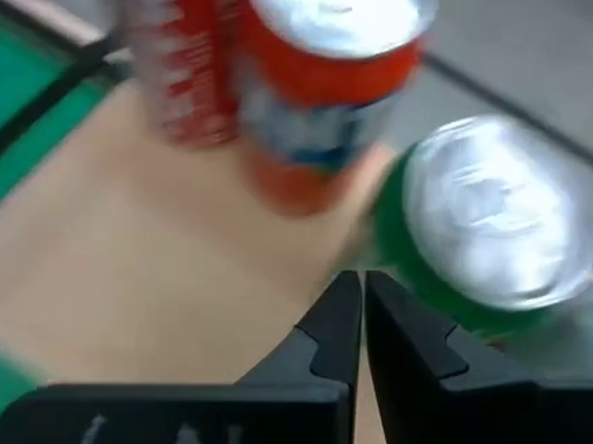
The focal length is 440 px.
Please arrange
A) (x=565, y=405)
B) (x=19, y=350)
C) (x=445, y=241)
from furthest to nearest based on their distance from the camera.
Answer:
(x=19, y=350) > (x=445, y=241) > (x=565, y=405)

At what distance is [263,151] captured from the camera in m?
0.186

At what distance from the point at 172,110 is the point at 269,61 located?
0.084 metres

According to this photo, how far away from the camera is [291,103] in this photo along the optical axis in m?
0.147

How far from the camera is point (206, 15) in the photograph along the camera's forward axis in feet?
0.511

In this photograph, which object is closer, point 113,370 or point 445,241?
point 445,241

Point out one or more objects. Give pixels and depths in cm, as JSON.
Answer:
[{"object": "Fanta can", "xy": [324, 91], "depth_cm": 13.9}, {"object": "red Coke can", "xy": [174, 52], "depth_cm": 17.1}, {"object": "green can", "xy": [483, 241], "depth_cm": 10.8}]

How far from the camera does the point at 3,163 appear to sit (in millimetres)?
385

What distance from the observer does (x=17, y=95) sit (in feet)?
1.337

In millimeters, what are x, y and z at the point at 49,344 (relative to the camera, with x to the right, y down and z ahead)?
(-110, 55, 206)

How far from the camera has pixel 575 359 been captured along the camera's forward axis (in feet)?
0.419

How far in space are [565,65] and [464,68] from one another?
0.452 meters

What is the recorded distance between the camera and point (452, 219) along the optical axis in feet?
0.362

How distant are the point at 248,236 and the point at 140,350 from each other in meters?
0.074

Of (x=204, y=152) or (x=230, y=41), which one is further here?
(x=204, y=152)

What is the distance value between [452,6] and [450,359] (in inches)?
76.30

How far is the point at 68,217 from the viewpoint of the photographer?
22.6 cm

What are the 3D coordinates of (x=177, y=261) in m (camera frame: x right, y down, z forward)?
(-0.059, 0.020, 0.225)
